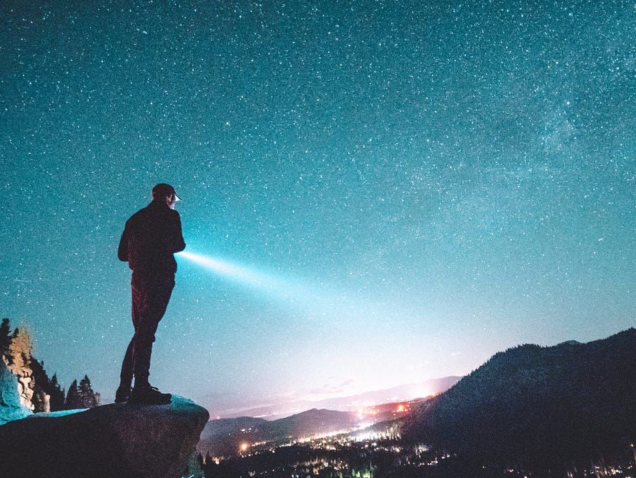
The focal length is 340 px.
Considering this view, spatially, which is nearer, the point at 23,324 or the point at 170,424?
the point at 170,424

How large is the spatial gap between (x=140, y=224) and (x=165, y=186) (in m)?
0.90

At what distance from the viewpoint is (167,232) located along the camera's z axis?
6.46m

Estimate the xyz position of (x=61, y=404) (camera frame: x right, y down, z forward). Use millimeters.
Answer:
(-44788, 30105, 70375)

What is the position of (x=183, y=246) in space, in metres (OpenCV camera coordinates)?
(-2.35, 0.14, 6.78)

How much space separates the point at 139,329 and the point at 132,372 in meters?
1.39

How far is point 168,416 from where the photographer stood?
19.8ft

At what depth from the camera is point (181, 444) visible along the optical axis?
6014mm

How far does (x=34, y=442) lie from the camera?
5496mm

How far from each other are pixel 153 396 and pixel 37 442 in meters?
1.44

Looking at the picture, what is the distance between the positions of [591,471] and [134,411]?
99789mm

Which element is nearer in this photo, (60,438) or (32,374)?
(60,438)

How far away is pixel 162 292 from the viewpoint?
6382 mm

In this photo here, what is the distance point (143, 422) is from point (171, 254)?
2729 mm

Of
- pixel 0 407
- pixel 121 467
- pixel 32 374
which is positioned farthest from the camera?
pixel 32 374

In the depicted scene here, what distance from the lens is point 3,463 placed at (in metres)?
5.25

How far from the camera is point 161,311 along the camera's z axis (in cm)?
638

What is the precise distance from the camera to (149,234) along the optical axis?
638cm

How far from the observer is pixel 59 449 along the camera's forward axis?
214 inches

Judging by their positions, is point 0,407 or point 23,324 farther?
point 23,324

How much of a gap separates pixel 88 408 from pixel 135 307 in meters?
1.83

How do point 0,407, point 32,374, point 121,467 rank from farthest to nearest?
point 32,374
point 0,407
point 121,467

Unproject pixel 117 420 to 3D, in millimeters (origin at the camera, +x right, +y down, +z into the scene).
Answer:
(-2959, 2815, 5842)
